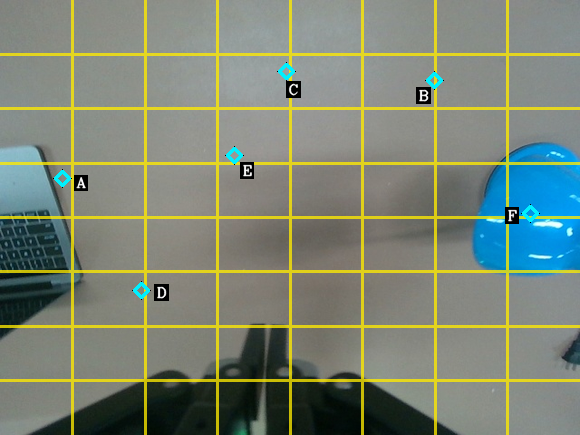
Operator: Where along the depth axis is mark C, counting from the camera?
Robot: ~462 mm
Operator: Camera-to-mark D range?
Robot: ~558 mm
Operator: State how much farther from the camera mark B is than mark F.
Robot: ~177 mm
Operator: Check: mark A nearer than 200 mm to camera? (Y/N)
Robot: N
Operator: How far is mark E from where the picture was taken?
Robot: ~494 mm
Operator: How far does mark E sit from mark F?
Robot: ~357 mm
